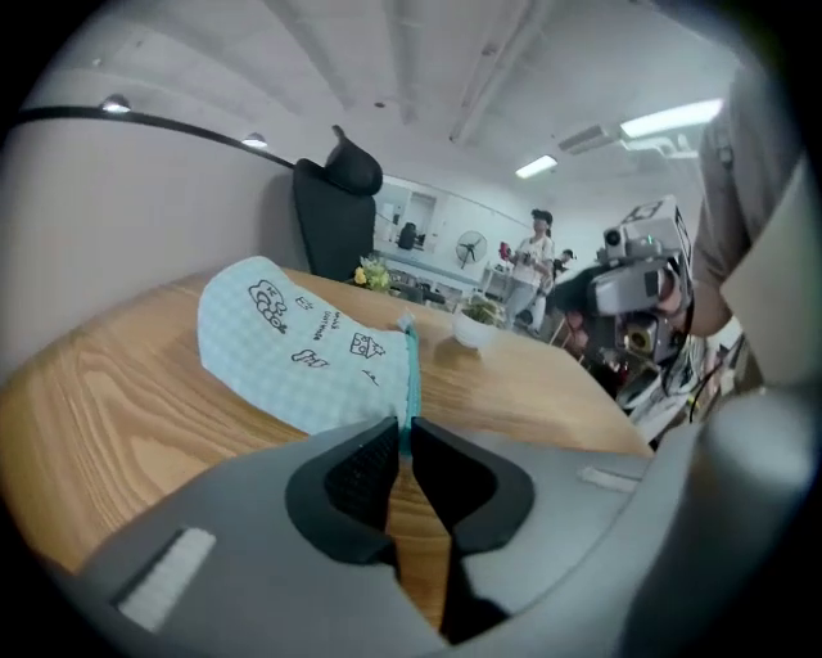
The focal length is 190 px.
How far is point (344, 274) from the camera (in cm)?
64.3
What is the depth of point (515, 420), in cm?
17.3
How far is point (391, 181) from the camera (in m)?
4.401
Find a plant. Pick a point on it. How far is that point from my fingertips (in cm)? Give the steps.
Where the fingertips would meet: pixel (419, 412), depth: about 11.0 cm
Plant: pixel (480, 309), depth: about 26.2 cm
Forward = object depth - fingertip depth = 26.2 - 11.0 = 15.2 cm
Right of the fingertips: about 9.8 cm
Down from the fingertips: about -7.4 cm
Total distance = sqrt(forward^2 + right^2 + down^2) = sqrt(15.2^2 + 9.8^2 + (-7.4)^2) = 19.5 cm
